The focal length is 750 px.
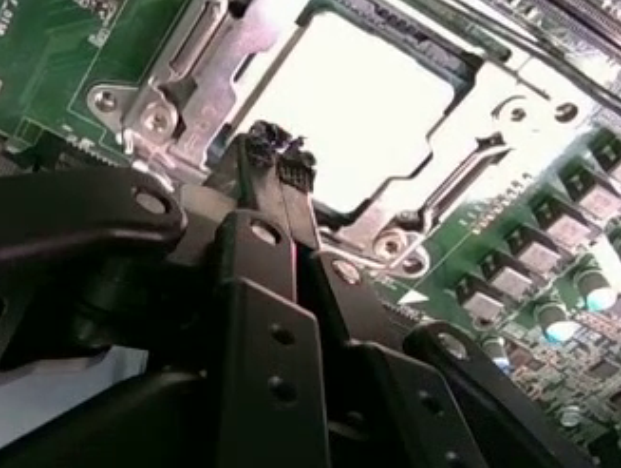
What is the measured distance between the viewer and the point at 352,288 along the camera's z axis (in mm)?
126

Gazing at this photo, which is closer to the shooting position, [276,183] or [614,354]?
[276,183]

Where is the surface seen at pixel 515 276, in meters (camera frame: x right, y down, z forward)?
(0.054, 0.011, 0.209)

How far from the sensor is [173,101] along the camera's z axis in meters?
0.173

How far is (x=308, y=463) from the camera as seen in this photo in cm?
7.5

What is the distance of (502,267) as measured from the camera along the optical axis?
0.683 feet

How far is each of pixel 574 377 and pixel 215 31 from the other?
15.7 cm

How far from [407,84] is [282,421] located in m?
0.110

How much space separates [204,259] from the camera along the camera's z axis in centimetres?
11.7

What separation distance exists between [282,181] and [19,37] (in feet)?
0.239

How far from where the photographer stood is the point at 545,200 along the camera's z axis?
203mm

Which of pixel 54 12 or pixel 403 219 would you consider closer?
pixel 54 12

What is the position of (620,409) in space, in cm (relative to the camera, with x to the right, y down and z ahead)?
(9.7, 5.6, 25.4)

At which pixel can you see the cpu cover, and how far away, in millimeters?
(226, 10), 161 millimeters

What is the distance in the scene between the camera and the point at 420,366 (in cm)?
10.5

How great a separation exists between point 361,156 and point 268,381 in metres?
0.106

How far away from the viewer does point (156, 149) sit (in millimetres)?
182

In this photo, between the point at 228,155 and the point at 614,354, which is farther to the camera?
the point at 614,354
